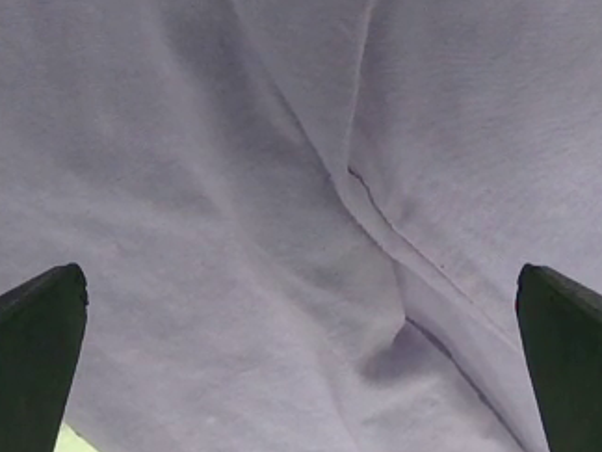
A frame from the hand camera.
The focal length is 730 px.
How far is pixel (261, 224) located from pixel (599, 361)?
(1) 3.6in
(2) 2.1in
1
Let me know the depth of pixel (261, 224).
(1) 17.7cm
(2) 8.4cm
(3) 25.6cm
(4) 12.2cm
1
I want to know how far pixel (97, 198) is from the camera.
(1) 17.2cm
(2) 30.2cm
1
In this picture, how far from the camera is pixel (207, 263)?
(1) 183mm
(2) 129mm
1
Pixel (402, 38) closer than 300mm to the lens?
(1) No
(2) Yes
2
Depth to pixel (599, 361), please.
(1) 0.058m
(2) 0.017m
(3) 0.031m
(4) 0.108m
4
